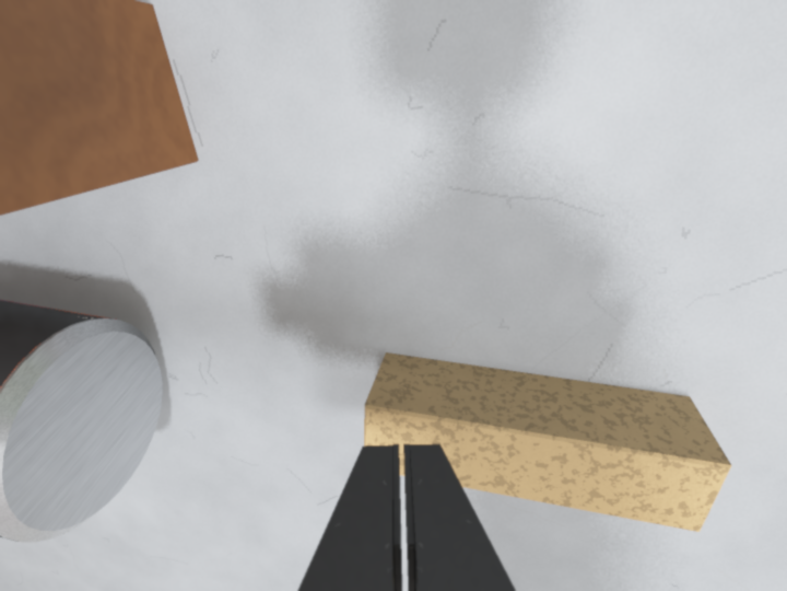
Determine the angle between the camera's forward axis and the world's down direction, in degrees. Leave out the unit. 28
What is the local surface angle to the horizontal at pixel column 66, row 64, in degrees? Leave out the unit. 90
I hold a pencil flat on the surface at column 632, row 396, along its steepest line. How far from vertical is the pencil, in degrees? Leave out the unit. 0
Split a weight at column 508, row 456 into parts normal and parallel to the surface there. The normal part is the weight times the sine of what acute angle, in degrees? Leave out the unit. 90
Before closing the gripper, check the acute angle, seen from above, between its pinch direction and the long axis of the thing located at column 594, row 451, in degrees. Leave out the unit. 4
